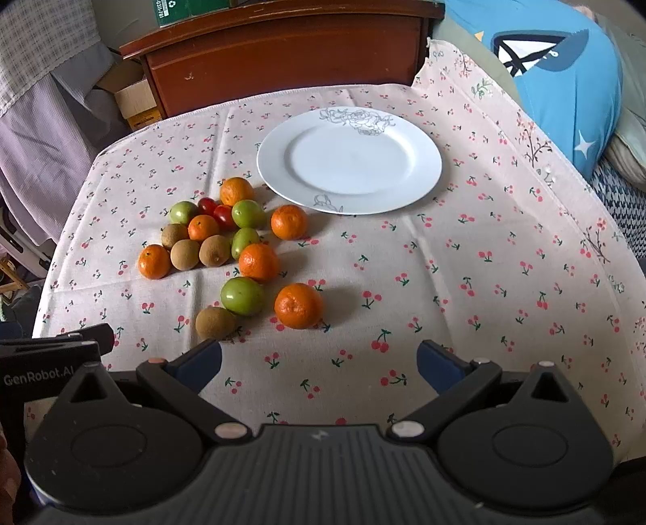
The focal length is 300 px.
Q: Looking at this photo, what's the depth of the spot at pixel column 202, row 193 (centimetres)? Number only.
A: 31
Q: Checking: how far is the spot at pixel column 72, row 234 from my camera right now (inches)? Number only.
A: 12
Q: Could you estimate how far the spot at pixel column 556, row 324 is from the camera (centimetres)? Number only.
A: 20
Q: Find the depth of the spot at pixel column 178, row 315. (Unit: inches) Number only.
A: 9
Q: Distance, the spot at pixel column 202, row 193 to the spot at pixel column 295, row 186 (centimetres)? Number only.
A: 11
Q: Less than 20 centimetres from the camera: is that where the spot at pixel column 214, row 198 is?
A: No
